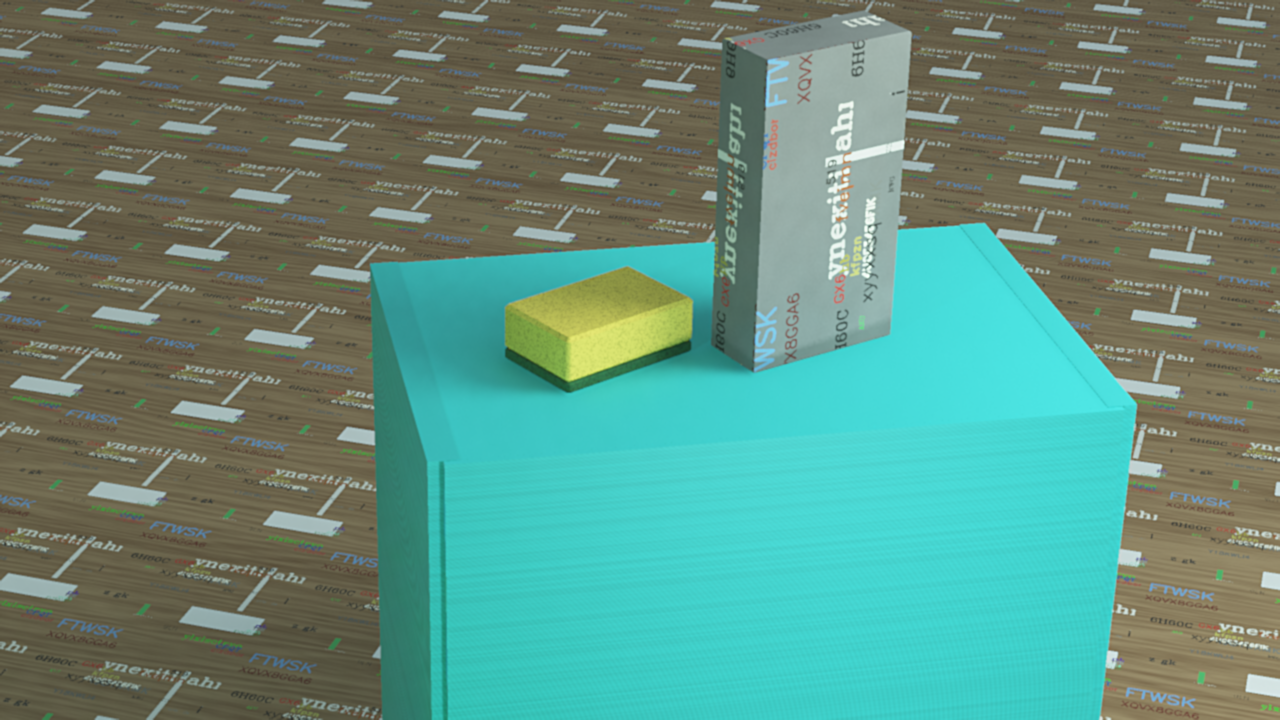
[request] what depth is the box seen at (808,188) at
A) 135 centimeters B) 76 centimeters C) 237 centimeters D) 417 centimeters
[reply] A) 135 centimeters
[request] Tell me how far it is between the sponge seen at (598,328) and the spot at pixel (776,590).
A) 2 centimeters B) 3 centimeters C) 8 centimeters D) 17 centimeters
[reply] D) 17 centimeters
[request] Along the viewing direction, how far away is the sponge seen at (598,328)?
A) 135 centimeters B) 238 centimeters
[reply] A) 135 centimeters
